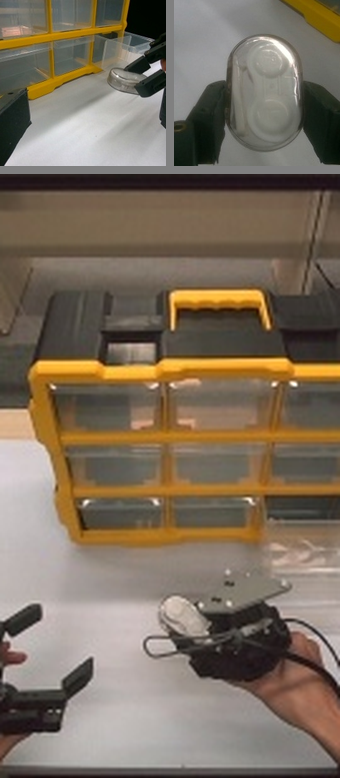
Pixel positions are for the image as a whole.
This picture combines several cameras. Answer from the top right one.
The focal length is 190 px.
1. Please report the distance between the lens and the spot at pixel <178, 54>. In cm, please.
21.8 cm, roughly.
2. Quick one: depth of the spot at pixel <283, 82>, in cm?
The camera is 8.0 cm from the spot at pixel <283, 82>.
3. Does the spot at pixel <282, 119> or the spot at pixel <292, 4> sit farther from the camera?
It would be the spot at pixel <292, 4>.
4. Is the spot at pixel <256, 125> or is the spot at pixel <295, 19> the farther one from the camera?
The more distant is the spot at pixel <295, 19>.
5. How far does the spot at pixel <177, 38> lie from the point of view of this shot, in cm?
That's 23.1 cm.
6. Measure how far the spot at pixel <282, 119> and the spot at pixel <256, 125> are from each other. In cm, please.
About 1.1 cm apart.
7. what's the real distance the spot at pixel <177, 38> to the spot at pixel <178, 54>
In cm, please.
Estimated: 2.7 cm.
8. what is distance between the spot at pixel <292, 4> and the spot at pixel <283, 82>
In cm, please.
About 21.3 cm apart.
